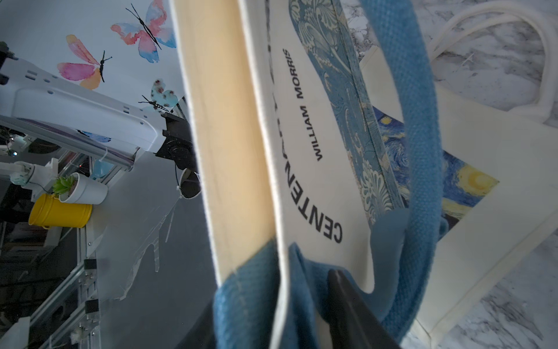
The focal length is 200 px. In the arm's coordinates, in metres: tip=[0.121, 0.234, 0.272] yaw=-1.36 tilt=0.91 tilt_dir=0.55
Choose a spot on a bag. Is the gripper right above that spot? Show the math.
Bag: at (500, 143)
Going straight down, the gripper lands at: (344, 265)
Offset right in the image ≈ 0.242 m
Offset up in the image ≈ 0.163 m
Image right, in the arm's axes = (cos(yaw), sin(yaw)) = (cos(-1.36), sin(-1.36)) = (0.209, -0.978)
Image up, in the arm's axes = (-sin(yaw), cos(yaw)) = (0.978, 0.209)
Move = offset right · image right + offset up · image up = 0.242 · (0.209, -0.978) + 0.163 · (0.978, 0.209) = (0.210, -0.203) m
New position = tip + move = (0.121, 0.234) + (0.210, -0.203) = (0.331, 0.031) m
Length of the move = √(0.210² + (-0.203)²) = 0.292 m
Lined up (within 0.02 m)? 0.292 ≥ 0.02, so no
